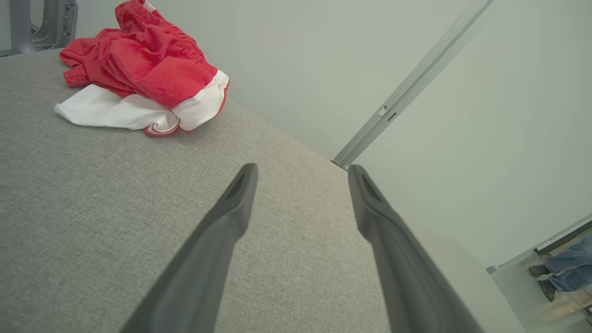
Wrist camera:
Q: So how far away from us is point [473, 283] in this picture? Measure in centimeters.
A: Around 47.3 cm.
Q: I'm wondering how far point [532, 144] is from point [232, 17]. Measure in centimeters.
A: Around 107.6 cm.
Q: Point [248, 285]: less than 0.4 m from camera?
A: Yes.
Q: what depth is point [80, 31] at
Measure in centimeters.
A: Around 66.8 cm.
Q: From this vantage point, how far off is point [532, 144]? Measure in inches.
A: Around 29.7 in.
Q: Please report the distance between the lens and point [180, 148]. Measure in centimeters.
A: Around 27.7 cm.
